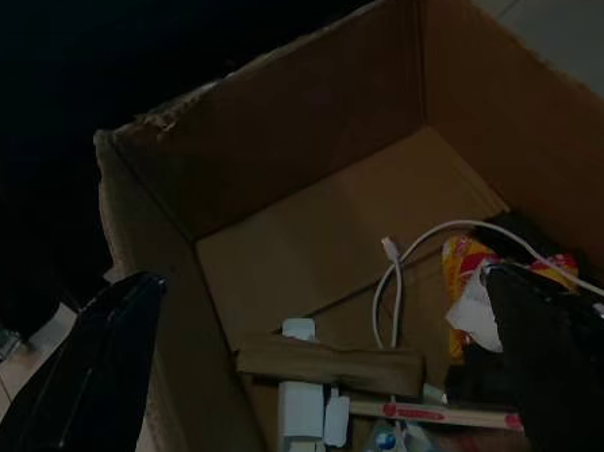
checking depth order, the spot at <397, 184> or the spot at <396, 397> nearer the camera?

spot at <396, 397>

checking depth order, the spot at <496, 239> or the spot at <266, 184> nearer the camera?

spot at <496, 239>

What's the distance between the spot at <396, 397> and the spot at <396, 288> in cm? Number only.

9.6

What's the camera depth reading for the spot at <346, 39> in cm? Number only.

45.3

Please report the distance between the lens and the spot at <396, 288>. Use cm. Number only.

47.9

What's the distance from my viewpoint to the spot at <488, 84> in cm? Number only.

43.2

